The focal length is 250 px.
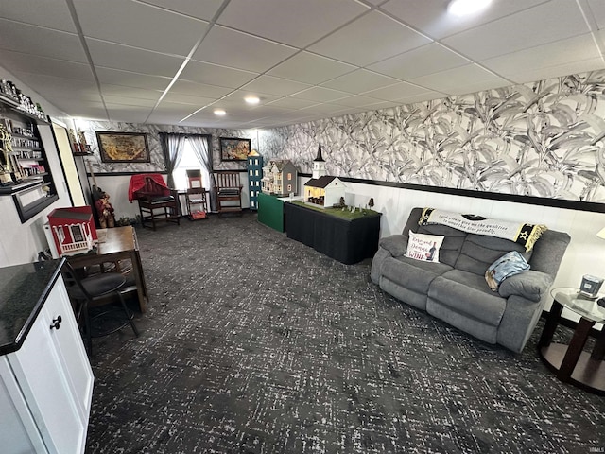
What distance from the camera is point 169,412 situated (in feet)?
5.27

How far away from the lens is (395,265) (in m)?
2.79

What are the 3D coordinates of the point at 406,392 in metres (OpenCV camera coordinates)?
(0.74, 1.17, 1.78)

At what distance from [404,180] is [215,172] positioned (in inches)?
191

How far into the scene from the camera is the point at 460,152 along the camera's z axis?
3.07 metres

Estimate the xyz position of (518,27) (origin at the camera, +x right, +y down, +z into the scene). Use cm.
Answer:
(122, -112, 142)

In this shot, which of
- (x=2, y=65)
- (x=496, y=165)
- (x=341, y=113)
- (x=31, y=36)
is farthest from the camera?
(x=341, y=113)

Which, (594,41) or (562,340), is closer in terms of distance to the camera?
(594,41)

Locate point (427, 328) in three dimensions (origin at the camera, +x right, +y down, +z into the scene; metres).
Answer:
(1.21, 0.98, 2.43)

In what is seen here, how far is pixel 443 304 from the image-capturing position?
240 cm

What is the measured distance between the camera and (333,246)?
398 cm

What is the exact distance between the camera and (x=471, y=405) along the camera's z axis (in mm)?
1691

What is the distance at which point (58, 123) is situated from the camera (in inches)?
141

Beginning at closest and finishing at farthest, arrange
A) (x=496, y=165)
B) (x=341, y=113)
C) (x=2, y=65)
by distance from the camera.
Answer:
(x=2, y=65)
(x=496, y=165)
(x=341, y=113)

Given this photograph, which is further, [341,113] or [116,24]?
[341,113]

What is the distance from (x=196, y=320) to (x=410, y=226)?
2770 millimetres

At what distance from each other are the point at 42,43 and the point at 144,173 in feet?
15.5

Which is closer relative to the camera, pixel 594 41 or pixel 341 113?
pixel 594 41

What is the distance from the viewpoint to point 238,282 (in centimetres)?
326

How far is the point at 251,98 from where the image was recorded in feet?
10.5

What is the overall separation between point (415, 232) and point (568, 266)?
4.66 feet

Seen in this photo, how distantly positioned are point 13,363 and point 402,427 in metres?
1.89

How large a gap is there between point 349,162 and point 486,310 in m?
3.15
